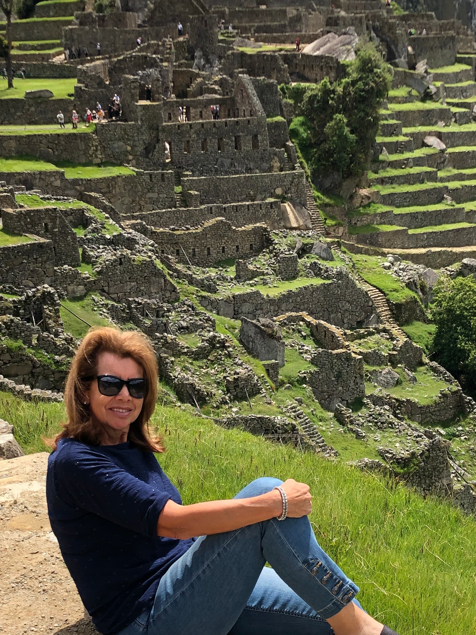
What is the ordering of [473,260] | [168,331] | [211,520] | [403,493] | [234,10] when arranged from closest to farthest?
[211,520], [403,493], [168,331], [473,260], [234,10]

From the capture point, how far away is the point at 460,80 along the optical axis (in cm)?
5163

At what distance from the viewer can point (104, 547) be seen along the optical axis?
11.5 feet

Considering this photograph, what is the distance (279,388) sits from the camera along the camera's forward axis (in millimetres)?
18478

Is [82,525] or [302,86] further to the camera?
[302,86]

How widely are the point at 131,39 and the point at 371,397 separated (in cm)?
2509

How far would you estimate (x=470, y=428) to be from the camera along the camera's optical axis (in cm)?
2084

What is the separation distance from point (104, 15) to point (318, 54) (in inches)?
471

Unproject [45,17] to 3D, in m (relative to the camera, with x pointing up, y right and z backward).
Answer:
(17.75, -11.36, -48.65)

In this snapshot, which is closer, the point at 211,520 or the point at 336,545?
the point at 211,520

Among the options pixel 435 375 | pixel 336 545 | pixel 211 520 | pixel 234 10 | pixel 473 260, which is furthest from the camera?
pixel 234 10

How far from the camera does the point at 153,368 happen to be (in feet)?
12.7

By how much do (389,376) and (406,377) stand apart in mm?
815

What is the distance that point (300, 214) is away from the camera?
1147 inches

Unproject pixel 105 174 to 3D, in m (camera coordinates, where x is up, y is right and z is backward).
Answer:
(4.51, -4.16, -25.67)

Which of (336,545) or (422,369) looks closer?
(336,545)

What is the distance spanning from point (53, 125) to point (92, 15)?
52.3ft

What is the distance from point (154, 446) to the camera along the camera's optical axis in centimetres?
394

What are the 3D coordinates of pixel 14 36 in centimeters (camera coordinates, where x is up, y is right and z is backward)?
(1516, -1204, -4453)

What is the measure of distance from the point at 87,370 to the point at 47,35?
44376 millimetres

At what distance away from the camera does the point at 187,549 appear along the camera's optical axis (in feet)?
11.8

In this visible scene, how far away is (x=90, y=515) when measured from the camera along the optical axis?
3.52 metres

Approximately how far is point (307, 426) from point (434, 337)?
32.5 feet
